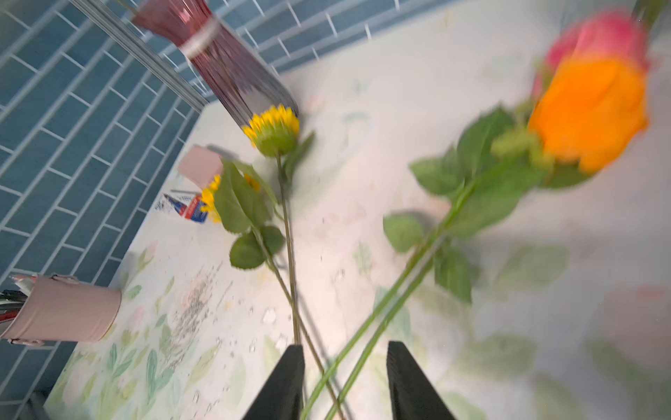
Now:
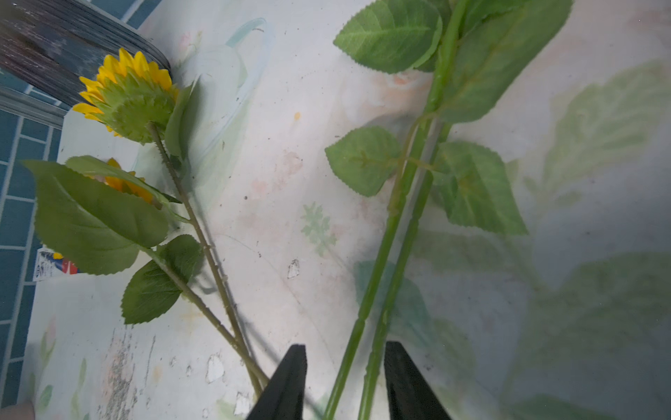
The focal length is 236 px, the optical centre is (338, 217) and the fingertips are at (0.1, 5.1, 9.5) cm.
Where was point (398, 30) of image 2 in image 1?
[442, 177]
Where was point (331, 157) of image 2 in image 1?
[385, 222]
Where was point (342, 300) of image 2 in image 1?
[364, 304]
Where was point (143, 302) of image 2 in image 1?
[242, 257]
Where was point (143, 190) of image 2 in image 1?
[261, 188]
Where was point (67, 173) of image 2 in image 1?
[233, 168]
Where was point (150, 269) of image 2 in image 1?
[250, 239]
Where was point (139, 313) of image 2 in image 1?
[239, 262]
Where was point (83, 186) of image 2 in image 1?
[237, 178]
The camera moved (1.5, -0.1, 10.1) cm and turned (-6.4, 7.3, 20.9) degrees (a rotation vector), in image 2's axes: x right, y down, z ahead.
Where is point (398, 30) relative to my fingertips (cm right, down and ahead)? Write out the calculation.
Same point in image 1: (442, 177)
Lens distortion: small, but non-square pixels can throw off triangulation
Depth by eye ≈ 10.6 cm
Right of the camera ≈ 2.7 cm
Down from the camera ≈ -7.9 cm
From the fingertips = (right, down, depth) - fingertips = (2.7, -7.9, 10.6) - (0.1, 5.1, 9.5) = (2.6, -13.0, 1.1) cm
Would closing now pinch that exact spot? no
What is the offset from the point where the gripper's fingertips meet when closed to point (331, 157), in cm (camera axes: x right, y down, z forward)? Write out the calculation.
Same point in image 1: (385, 222)
Lens distortion: small, but non-square pixels can throw off triangulation
Depth by eye ≈ 14.8 cm
Right of the camera ≈ -0.5 cm
Down from the camera ≈ -3.5 cm
From the fingertips = (right, down, depth) - fingertips = (-0.5, -3.5, 14.8) - (0.1, 5.1, 9.5) = (-0.6, -8.6, 5.3) cm
Would closing now pinch that exact spot? no
